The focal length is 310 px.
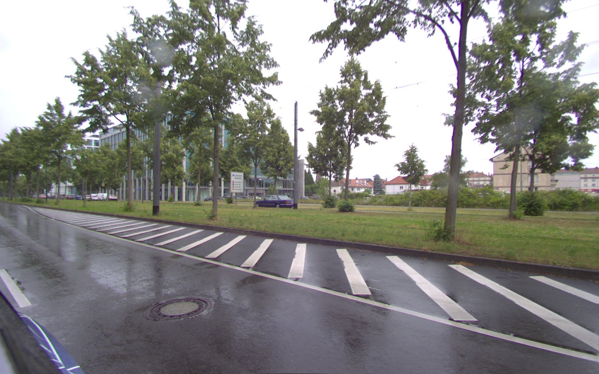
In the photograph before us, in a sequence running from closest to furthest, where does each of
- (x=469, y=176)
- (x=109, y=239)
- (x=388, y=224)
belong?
1. (x=109, y=239)
2. (x=388, y=224)
3. (x=469, y=176)

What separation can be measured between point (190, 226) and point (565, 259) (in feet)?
38.7

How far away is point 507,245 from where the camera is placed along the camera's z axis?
7784mm

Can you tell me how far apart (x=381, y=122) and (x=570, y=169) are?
15388mm

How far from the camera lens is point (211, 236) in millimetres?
10574

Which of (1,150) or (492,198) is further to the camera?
(1,150)

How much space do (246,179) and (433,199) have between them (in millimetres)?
27519

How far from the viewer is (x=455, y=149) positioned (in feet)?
24.8

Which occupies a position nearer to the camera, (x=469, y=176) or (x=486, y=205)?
(x=486, y=205)

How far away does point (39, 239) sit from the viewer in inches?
415

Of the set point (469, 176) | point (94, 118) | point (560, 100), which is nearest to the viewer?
point (560, 100)

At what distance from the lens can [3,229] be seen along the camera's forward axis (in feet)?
46.3

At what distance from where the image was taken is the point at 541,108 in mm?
15920

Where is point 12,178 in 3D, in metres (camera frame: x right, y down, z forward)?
(-52.04, -1.40, 57.31)

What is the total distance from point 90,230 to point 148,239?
15.5 ft

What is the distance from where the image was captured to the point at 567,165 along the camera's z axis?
23.7 metres

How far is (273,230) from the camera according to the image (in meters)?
10.8

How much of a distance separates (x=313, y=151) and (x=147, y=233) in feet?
88.9

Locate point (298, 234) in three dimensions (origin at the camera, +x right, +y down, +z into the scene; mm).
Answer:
(110, 1471, 9678)

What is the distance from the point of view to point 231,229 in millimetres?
11201

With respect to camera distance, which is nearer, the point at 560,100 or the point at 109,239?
the point at 109,239

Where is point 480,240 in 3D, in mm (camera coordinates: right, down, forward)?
(4269, 1211, 7146)

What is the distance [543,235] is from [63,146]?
39563 millimetres
